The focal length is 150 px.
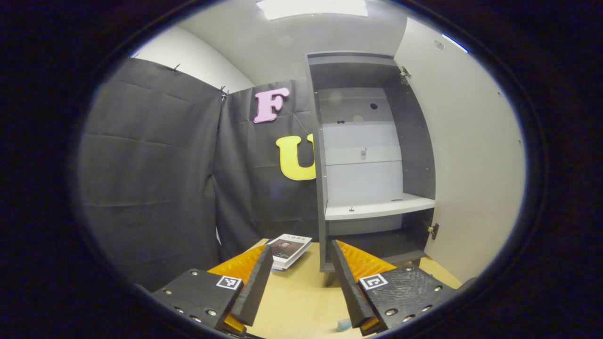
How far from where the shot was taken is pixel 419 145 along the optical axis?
16.66 inches

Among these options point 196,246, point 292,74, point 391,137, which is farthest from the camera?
point 292,74

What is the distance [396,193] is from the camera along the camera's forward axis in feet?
1.976

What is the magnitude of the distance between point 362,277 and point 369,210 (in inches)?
13.42

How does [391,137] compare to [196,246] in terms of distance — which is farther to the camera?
[196,246]

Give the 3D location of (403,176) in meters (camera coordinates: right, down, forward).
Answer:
(0.487, 0.031, 0.591)

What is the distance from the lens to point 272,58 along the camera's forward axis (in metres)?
1.659

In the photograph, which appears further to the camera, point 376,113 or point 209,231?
point 209,231

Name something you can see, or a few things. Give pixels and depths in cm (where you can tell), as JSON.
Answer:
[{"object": "wooden table", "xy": [301, 292]}, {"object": "book", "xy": [288, 248], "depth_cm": 56.8}, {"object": "grey cabinet", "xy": [372, 141], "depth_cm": 64.4}]

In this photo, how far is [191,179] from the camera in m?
0.812

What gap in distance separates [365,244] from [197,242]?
1012 millimetres

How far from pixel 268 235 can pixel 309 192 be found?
0.479m

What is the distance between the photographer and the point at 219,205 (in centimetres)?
100.3

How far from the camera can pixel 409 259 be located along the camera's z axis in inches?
11.81

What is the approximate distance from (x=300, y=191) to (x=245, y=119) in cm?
74.7

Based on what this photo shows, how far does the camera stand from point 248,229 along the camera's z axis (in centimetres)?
101.1

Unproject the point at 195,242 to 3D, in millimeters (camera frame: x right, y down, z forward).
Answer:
(-706, 544, 719)

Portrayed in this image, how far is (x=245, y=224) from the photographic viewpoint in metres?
1.015
